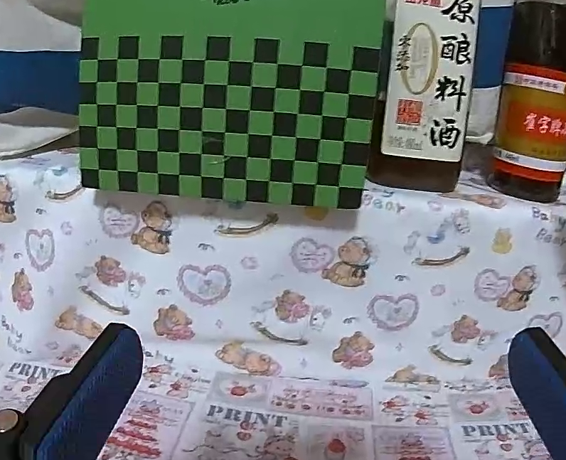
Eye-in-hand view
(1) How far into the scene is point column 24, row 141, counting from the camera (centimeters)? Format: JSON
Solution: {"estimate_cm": 31.2}
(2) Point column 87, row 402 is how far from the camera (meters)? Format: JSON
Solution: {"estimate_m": 0.082}
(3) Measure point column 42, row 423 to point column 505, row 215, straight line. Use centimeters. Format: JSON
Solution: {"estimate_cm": 28.6}
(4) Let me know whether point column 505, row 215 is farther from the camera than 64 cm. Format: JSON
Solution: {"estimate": false}
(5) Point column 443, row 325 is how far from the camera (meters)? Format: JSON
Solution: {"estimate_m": 0.303}
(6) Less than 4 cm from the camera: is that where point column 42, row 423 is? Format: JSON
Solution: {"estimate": false}
